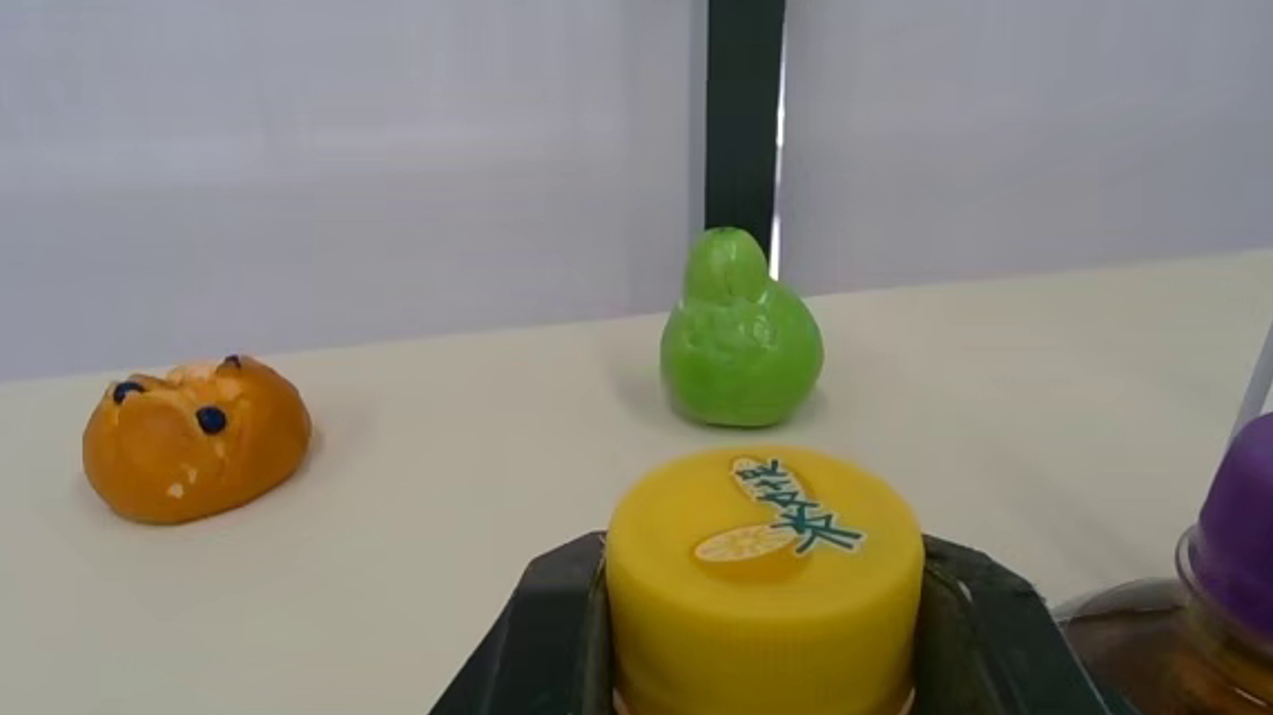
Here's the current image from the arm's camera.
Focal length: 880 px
Which side of the green pear-shaped toy @ (739,332) needs a block so the orange bun-shaped toy @ (197,435) can't slide sideways into it, right or left, from the camera's view?

left

Moving straight from the camera at a steady speed, which of the yellow cap @ (765,589) or the orange bun-shaped toy @ (197,435) would be reached sooner?

the yellow cap

If we want the green pear-shaped toy @ (739,332) and the orange bun-shaped toy @ (197,435) less likely to touch, which way should the green pear-shaped toy @ (739,332) be nudged sideways in the picture, right or left?

right

With a depth crop keeping only points farther than some threshold, which of the orange bun-shaped toy @ (197,435) or the yellow cap @ (765,589) could be kept while the other is removed?

the orange bun-shaped toy

